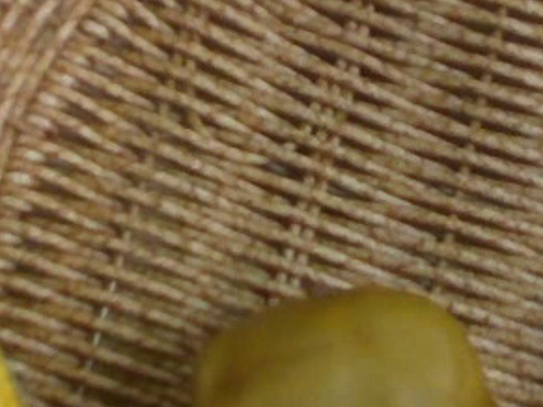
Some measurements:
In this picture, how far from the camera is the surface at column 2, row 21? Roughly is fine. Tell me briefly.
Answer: Measured from the camera, the surface at column 2, row 21 is 9 in away.
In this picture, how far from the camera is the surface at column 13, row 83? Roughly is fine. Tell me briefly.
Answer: Measured from the camera, the surface at column 13, row 83 is 9 in away.
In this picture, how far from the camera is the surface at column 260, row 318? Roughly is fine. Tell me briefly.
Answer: Measured from the camera, the surface at column 260, row 318 is 7 in away.
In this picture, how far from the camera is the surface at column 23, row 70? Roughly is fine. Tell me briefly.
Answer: Measured from the camera, the surface at column 23, row 70 is 9 in away.
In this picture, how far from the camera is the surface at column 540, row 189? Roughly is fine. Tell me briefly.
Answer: Measured from the camera, the surface at column 540, row 189 is 9 in away.
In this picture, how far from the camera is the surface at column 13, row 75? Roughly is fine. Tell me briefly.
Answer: Measured from the camera, the surface at column 13, row 75 is 9 in away.
